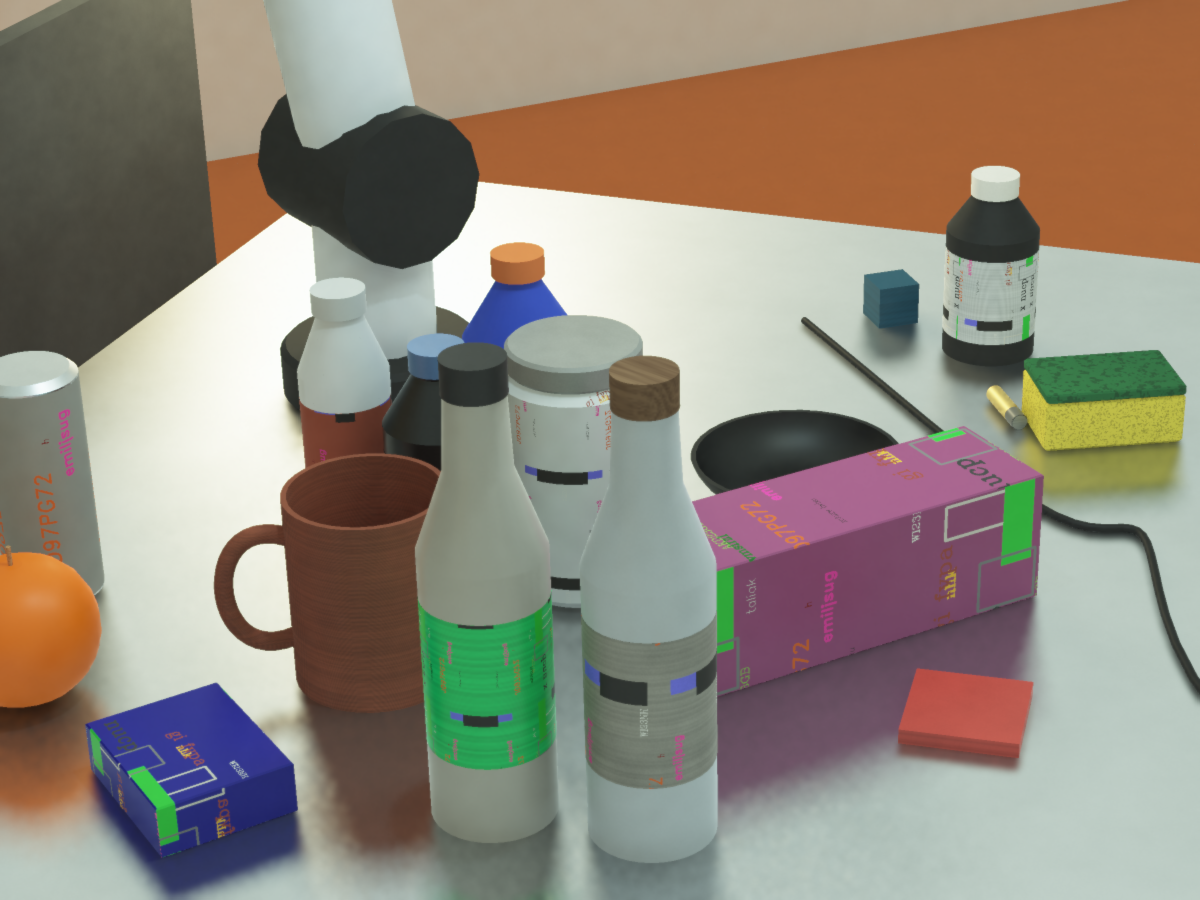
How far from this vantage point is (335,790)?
3.938ft

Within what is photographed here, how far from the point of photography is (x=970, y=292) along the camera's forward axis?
1599mm

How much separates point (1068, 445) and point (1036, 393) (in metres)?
0.037

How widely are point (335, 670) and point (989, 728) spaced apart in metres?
0.322

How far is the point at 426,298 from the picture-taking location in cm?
156.7

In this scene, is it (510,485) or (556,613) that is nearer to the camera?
(510,485)

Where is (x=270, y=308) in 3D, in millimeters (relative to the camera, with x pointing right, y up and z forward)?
(-226, 97, 1732)

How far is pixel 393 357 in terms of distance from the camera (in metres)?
1.564

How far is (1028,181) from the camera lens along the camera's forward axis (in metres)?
4.387

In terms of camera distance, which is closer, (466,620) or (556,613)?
(466,620)

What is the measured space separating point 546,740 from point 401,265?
0.454 m

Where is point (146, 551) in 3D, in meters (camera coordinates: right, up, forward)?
(-0.255, -0.057, 1.420)

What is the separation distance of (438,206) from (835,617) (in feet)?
1.304

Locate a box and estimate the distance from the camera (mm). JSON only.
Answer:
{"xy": [191, 768], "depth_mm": 1171}

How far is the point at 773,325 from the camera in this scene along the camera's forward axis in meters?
1.684

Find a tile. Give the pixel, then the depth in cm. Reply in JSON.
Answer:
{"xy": [966, 713], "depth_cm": 123.3}

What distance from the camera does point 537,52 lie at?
15.714 feet

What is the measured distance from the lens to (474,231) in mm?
1853

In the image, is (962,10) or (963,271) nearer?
(963,271)
